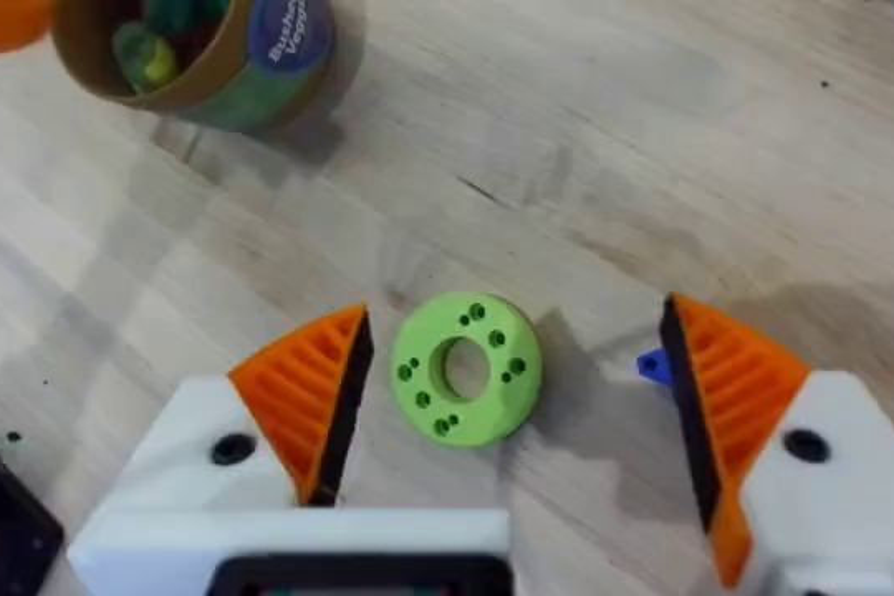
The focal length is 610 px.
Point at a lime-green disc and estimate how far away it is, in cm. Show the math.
Location: (466, 315)
Edges: (466, 293), (466, 446)
Span in the image = 446 - 293 = 153 px
Actual span ≈ 8.6 cm
Depth = focal length · actual span / span in the image = 610 · 8.6 / 153 = 34.3 cm
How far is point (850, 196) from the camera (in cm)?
30.5
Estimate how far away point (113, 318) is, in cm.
45.6
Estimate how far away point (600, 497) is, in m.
0.34
